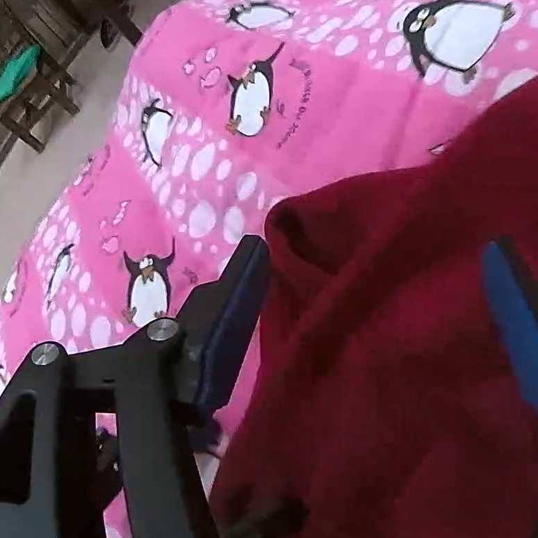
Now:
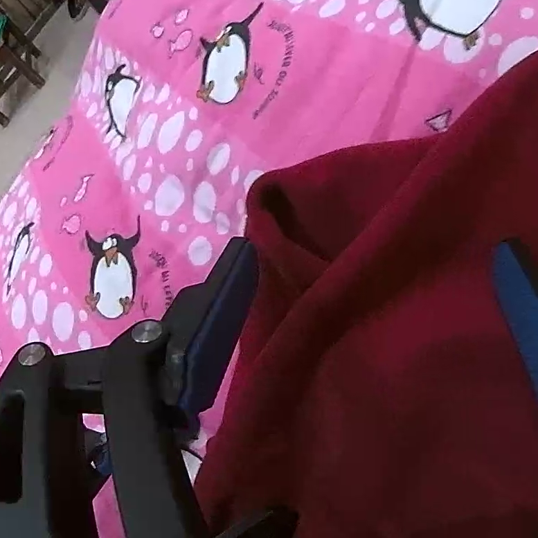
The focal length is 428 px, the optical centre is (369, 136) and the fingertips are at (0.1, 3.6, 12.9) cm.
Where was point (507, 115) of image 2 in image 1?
[493, 144]
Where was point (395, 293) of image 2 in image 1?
[396, 300]
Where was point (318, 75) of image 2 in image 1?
[334, 109]
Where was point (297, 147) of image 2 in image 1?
[316, 175]
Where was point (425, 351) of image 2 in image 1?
[423, 351]
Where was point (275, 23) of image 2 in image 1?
[295, 62]
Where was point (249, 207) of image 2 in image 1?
[267, 228]
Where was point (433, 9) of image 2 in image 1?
[436, 46]
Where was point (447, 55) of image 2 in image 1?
[448, 89]
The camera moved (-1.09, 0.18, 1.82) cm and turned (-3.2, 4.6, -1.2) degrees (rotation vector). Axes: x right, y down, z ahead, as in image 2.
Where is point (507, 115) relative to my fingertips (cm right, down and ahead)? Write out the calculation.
In image 1: (493, 144)
Lens distortion: small
With the camera's turn undone = (493, 144) rotated by (3.2, -4.6, 1.2) degrees = (457, 122)
Shift in x = 457 - 507 = -50 px
Pixels from centre = 457 - 369 = 88 px
Depth = (focal length · move right - pixels from centre · move ahead) / shift = (428 · (-1.09) - 88 · 1.82) / (-50) = (-466.52 - 160.16) / (-50) = -626.68 / (-50) = 12.5 cm
Right of the camera ≈ 4.2 cm
Down from the camera ≈ -0.6 cm
Offset = (right, down, depth) - fingertips = (4.2, -0.6, 12.5) - (0.1, 3.6, 12.9) = (4.1, -4.2, -0.4) cm
Between the fingers? no
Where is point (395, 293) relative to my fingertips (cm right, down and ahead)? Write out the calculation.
In image 1: (396, 300)
Lens distortion: small
With the camera's turn undone = (396, 300) rotated by (3.2, -4.6, 1.2) degrees = (358, 273)
Shift in x = 358 - 395 = -37 px
Pixels from centre = 358 - 369 = -11 px
Depth = (focal length · move right - pixels from centre · move ahead) / shift = (428 · (-1.09) - (-11) · 1.82) / (-37) = (-466.52 - (-20.02)) / (-37) = -446.5 / (-37) = 12.1 cm
Right of the camera ≈ 0.8 cm
Down from the camera ≈ 4.6 cm
Offset = (right, down, depth) - fingertips = (0.8, 4.6, 12.1) - (0.1, 3.6, 12.9) = (0.7, 1.0, -0.8) cm
Between the fingers? yes
